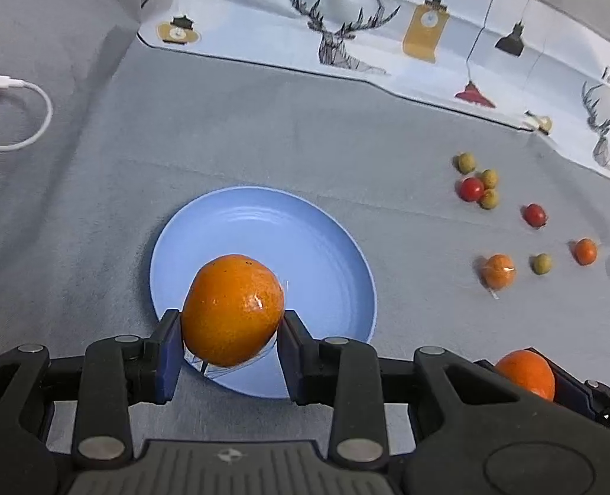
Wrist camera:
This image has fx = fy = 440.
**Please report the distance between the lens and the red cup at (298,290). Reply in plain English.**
No red cup in view, so I can't say.

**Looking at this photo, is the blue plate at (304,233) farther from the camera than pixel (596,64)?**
no

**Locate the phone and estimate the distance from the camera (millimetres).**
No phone in view, so I can't say.

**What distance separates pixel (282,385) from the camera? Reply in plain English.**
Close to 336 mm.

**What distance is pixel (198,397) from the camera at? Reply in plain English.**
It's 319 mm away.

